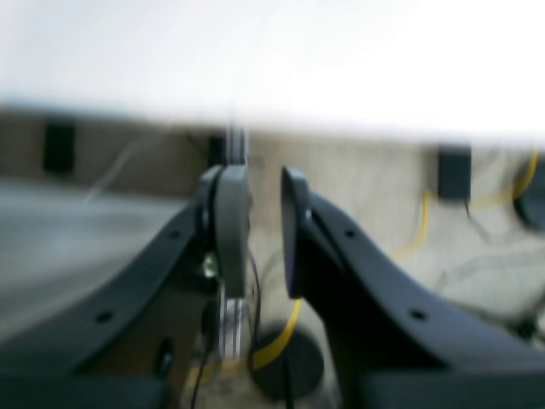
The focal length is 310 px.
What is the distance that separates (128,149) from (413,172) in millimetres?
851

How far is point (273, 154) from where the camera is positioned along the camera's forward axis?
93.4 centimetres

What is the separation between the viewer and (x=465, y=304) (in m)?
0.916

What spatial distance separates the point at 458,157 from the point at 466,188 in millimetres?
93

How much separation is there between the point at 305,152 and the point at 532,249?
70.1 centimetres

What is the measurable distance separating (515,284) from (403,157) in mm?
479

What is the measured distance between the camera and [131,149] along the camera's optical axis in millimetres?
931

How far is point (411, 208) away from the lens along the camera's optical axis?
915mm

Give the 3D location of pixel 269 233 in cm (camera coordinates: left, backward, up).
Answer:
(0.9, -92.5, -8.5)

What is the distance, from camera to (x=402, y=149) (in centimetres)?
92.6

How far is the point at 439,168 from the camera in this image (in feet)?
3.011

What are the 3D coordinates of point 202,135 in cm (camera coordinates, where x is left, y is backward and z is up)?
(20.9, -92.5, 20.6)

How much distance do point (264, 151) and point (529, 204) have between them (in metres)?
0.791

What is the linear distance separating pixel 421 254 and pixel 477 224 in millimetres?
178

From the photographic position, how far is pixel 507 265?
0.907 meters

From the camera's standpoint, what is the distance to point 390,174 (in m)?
0.920

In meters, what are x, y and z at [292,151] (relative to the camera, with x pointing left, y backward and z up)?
(-0.059, -0.934, 0.157)

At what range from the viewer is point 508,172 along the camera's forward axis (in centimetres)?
91.7
